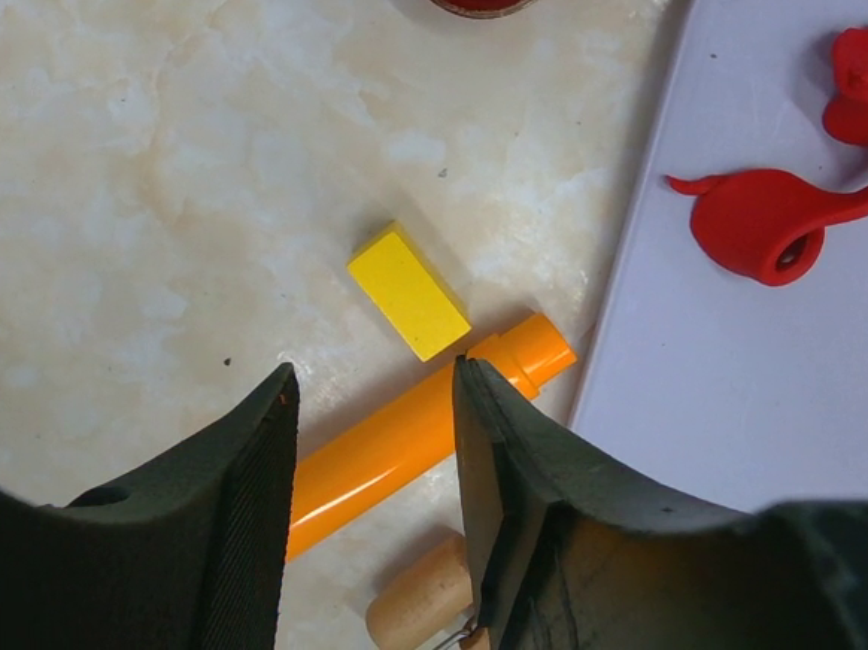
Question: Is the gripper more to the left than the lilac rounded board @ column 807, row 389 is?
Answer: yes

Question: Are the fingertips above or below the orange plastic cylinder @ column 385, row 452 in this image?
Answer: above

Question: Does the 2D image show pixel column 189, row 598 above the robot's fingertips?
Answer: no

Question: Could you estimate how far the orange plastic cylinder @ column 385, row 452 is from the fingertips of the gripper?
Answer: 12.3 cm

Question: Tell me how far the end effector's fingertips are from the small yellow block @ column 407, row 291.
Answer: 10.4 cm

